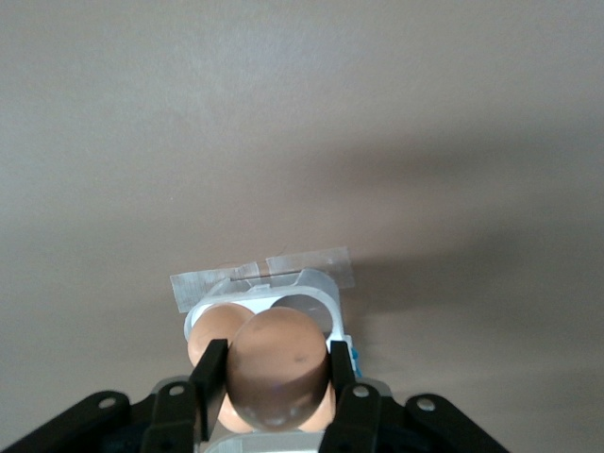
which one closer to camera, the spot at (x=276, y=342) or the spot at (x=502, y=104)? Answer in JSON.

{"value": "spot at (x=276, y=342)"}

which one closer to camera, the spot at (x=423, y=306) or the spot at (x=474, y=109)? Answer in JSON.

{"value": "spot at (x=474, y=109)"}

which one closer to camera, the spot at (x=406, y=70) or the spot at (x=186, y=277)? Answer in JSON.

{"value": "spot at (x=406, y=70)"}

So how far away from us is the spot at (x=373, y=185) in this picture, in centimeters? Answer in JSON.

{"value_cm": 23.1}

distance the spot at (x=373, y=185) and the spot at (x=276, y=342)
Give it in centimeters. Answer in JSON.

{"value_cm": 12.4}

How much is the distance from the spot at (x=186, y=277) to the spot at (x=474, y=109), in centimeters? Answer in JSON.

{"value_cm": 21.9}

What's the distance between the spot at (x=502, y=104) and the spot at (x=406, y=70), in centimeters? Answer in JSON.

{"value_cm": 5.9}

